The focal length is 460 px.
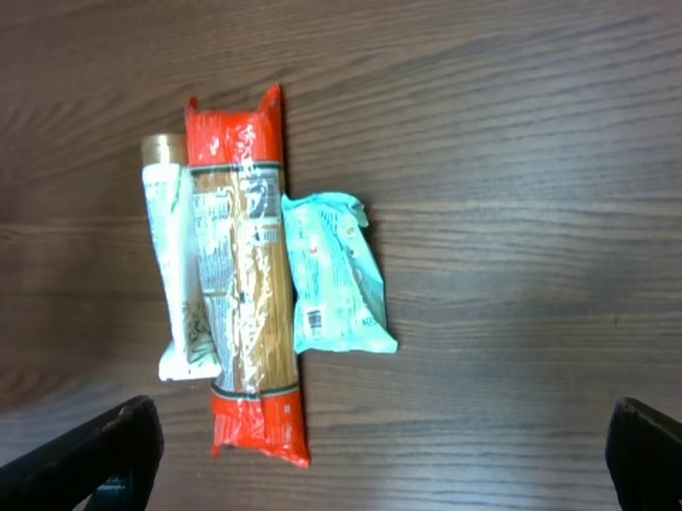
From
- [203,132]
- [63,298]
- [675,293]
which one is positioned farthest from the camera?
[63,298]

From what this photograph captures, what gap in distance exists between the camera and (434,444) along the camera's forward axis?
356 millimetres

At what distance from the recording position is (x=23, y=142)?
0.52m

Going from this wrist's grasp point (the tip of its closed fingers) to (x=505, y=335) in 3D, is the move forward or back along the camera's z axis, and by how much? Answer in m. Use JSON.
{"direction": "forward", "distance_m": 0.238}

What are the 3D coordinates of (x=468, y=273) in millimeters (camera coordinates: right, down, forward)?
(97, 13, 342)

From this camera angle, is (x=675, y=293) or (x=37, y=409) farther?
(x=37, y=409)

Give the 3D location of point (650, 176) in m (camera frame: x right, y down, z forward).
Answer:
(0.209, -0.053, 0.292)

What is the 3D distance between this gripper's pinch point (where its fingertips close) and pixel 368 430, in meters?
0.30

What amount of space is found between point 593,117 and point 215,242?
0.30 metres

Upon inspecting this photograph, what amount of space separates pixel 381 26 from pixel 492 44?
0.09m

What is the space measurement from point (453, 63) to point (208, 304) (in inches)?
10.67

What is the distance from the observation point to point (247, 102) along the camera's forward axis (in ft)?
1.35

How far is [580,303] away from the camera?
31.2cm

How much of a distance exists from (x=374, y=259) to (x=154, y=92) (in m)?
0.27

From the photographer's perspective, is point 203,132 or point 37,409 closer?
point 203,132

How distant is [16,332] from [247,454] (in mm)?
307

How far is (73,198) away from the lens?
1.621 ft

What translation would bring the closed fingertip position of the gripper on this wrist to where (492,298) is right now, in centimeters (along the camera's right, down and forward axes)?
(10.5, -0.2, 24.1)

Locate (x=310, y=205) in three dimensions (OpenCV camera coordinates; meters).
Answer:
(-0.023, -0.039, 0.359)

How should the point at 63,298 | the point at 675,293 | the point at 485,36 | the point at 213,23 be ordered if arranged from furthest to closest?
the point at 63,298, the point at 213,23, the point at 485,36, the point at 675,293

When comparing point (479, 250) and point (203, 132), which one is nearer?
point (479, 250)

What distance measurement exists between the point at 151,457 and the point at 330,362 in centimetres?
29.8

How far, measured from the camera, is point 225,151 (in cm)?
37.0

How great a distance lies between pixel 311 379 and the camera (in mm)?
396

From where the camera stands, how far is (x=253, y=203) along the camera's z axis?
368 mm

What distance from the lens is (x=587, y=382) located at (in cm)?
31.2

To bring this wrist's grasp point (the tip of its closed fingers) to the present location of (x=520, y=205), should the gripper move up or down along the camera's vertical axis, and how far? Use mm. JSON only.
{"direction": "up", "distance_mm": 71}
